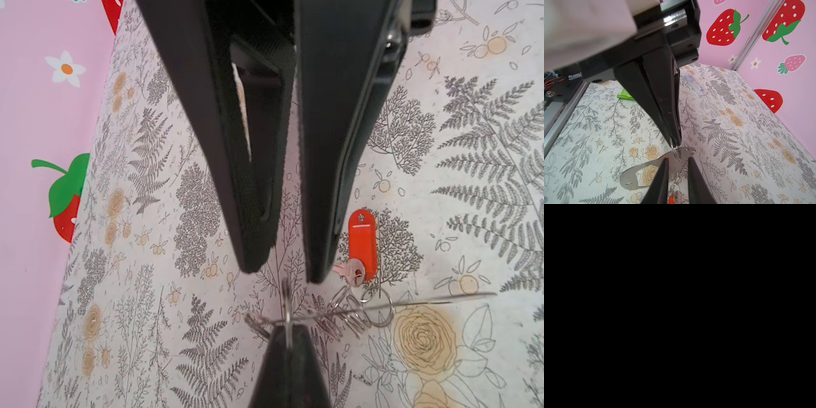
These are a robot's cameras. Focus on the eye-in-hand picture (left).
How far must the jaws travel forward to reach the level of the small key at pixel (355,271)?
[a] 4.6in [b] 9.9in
a
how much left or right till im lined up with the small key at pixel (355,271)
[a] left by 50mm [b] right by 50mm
b
